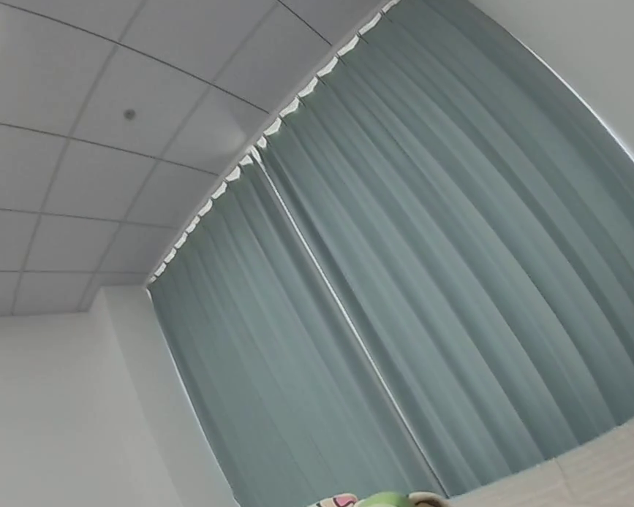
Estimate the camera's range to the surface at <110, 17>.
1.54 m
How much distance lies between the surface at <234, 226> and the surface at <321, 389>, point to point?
1.33 m
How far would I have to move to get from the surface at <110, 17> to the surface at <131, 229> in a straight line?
1.60 m
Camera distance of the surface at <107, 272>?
3.00 m
